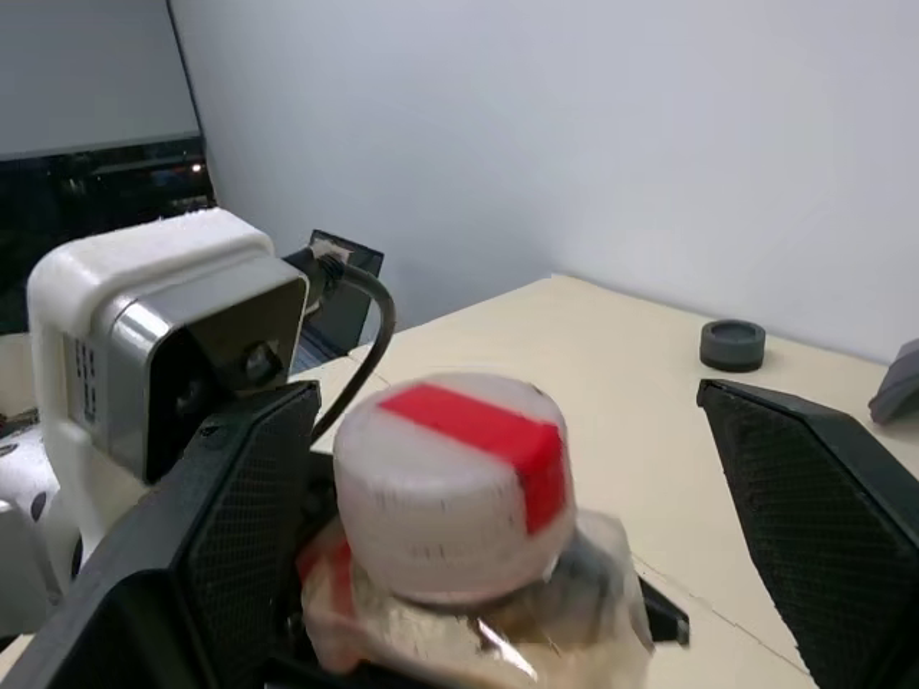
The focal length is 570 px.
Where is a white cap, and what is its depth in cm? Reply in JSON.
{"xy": [454, 470], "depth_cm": 8.6}
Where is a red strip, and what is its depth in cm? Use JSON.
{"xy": [524, 444], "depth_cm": 9.0}
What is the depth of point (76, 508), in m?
0.13
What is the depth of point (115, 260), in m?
0.11
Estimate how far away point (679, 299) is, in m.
0.75
